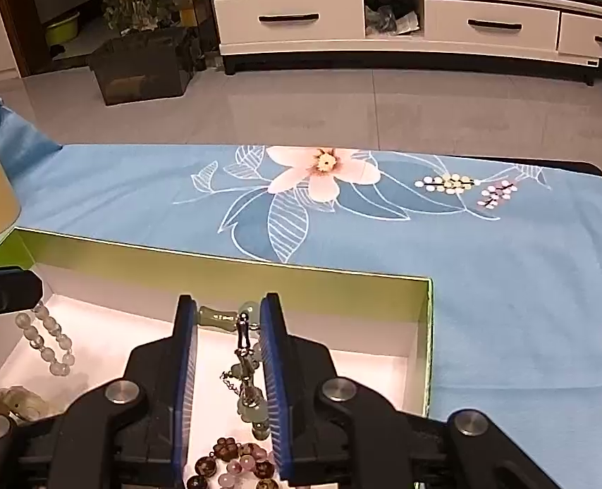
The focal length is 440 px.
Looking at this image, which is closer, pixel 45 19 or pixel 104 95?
pixel 104 95

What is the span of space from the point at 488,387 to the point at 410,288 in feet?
0.309

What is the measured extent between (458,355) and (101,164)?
40.6cm

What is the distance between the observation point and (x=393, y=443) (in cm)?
6.8

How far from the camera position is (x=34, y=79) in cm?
210.0

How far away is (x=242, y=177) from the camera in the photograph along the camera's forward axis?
0.412 meters

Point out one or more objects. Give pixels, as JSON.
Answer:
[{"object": "clear bead bracelet", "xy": [46, 339]}]

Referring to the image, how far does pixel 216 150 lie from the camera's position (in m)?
0.442

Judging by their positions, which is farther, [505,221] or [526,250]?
[505,221]

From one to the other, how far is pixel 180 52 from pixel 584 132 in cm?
159.0

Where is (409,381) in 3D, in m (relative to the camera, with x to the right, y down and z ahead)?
(0.061, 0.076, 0.228)

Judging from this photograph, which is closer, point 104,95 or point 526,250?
point 526,250

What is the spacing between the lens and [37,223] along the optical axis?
14.78 inches

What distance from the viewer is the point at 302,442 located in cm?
7.3

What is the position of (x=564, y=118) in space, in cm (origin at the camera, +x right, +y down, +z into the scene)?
(101.3, -43.0, 137.0)

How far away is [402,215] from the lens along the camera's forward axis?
14.18 inches

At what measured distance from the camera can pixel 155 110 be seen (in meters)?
1.571

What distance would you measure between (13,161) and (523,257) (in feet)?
1.745
